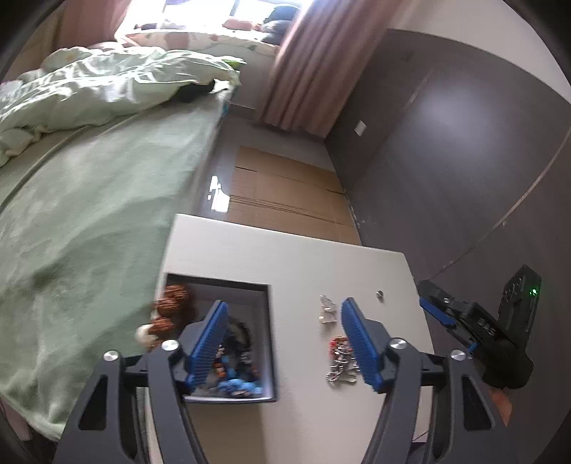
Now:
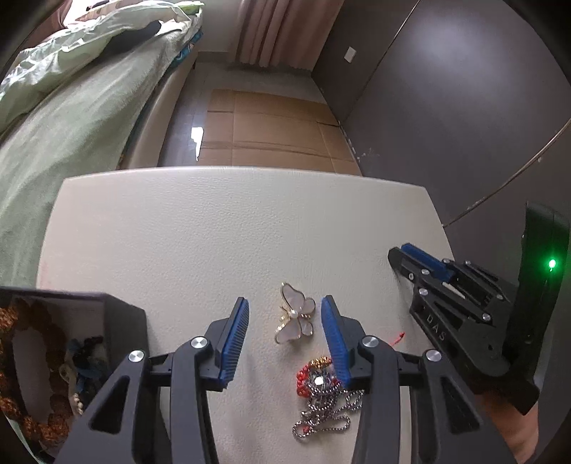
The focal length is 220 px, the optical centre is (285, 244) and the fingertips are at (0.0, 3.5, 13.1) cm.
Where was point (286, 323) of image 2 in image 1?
[324, 314]
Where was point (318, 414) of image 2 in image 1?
[339, 366]
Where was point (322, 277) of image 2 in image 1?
[335, 295]
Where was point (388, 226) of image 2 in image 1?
[376, 276]
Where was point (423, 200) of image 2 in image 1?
[401, 263]
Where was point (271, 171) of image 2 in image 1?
[302, 237]
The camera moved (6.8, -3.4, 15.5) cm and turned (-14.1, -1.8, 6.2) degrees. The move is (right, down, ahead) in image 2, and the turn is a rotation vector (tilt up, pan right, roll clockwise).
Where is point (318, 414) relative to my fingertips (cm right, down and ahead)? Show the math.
Match in image 1: (339, 366)
Lens distortion: too large to triangulate
Depth ~ 11.5 cm
Right of the camera ~ 2.2 cm
Down from the camera ~ 11.6 cm
From the fingertips = (right, down, depth) - fingertips = (2.2, 11.6, 11.5) - (0.0, 3.5, 13.1) = (2.2, 8.1, -1.6) cm
Between the fingers? no
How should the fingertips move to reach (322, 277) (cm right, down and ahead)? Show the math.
Match in image 1: (335, 295)
Lens distortion: too large to triangulate
Depth ~ 16.7 cm
Right of the camera = (x - centre x) * depth / focal length = (322 - 285) * 16.7 / 220 = 2.8 cm
Down from the camera = (y - centre y) * depth / focal length = (277 - 244) * 16.7 / 220 = 2.5 cm
From the fingertips = (right, down, depth) - fingertips = (2.8, 2.5, 16.7) - (0.0, 3.5, 13.1) = (2.8, -1.0, 3.6) cm
Between the fingers? no
